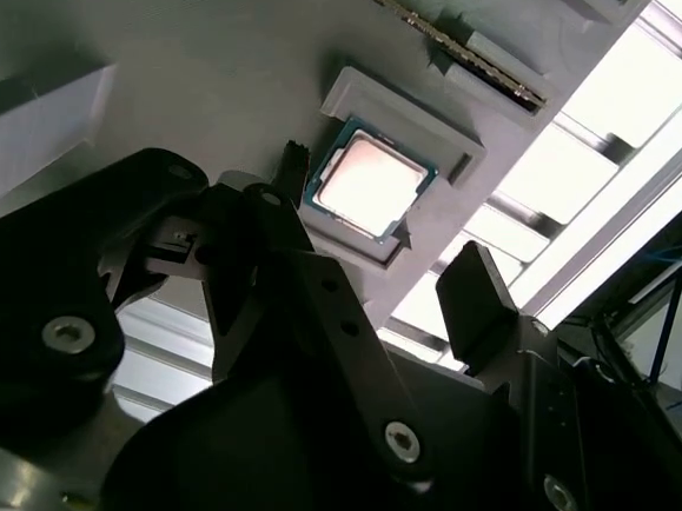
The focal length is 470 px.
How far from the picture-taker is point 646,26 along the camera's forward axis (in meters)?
0.153

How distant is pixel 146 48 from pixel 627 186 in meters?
0.190

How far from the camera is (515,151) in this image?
17.1cm

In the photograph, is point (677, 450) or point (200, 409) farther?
point (677, 450)

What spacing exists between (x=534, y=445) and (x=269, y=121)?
0.441ft

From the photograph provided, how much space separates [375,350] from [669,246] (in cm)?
126.1

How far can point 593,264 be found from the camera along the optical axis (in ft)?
0.680

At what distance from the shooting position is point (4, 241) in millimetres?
73

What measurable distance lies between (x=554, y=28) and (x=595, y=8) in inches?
0.95

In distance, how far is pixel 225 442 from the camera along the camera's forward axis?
6.3cm

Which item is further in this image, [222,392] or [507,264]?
[507,264]

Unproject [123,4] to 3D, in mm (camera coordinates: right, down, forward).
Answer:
(-70, -81, 148)

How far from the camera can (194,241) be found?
105mm

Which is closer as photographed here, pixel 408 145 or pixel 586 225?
pixel 408 145

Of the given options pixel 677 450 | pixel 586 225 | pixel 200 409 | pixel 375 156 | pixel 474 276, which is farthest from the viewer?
pixel 586 225

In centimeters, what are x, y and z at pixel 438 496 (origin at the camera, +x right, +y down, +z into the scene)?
(1.4, 3.4, 6.5)

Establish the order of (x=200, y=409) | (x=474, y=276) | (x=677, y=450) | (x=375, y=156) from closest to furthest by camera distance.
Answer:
(x=200, y=409) < (x=677, y=450) < (x=474, y=276) < (x=375, y=156)

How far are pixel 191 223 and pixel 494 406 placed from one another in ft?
0.237

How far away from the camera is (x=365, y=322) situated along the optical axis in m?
0.086

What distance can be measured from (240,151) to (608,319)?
1255 mm

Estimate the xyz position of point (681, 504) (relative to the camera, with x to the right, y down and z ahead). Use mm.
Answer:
(59, 43, 80)

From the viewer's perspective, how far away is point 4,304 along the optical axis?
0.064 m

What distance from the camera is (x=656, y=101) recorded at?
167 millimetres
